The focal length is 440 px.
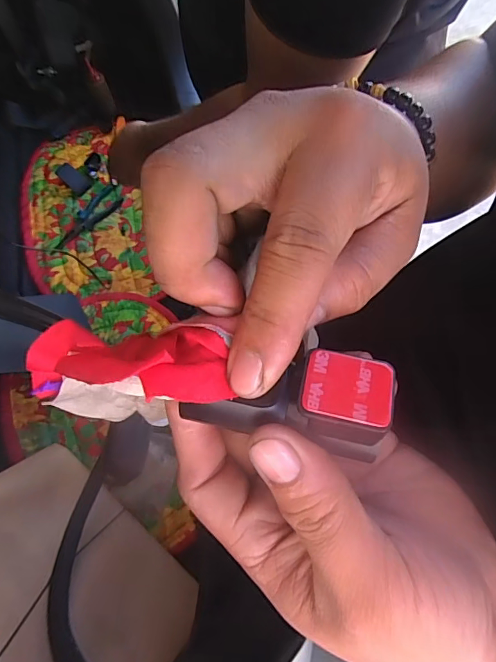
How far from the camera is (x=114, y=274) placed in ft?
2.940

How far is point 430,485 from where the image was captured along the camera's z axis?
17.8cm

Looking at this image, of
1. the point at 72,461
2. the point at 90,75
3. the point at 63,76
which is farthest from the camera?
the point at 63,76

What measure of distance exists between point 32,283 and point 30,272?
0.090ft

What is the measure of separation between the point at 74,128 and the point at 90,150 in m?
0.058

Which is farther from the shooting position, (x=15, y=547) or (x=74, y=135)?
(x=74, y=135)

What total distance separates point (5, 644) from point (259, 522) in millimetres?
552

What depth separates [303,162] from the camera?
5.05 inches

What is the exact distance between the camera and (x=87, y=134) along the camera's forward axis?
3.311ft

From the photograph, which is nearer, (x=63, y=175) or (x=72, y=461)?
(x=72, y=461)

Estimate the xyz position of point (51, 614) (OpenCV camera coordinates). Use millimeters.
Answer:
(-258, 372, 577)

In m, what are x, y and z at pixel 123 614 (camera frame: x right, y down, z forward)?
(-0.169, 0.385, 0.597)

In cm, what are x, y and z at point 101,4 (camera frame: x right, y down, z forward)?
(-34.0, -76.1, 102.3)

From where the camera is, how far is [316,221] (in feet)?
0.397

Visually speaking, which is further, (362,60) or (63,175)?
(63,175)

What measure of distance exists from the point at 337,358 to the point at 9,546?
0.688m

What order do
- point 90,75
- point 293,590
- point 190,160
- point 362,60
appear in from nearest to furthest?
point 190,160 < point 293,590 < point 362,60 < point 90,75

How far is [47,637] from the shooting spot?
1.813 feet

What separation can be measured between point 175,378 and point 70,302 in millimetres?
797

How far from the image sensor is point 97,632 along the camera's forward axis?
22.08 inches

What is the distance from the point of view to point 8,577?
60.6 centimetres

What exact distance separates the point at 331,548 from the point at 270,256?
0.286 feet

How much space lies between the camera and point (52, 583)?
23.62 inches
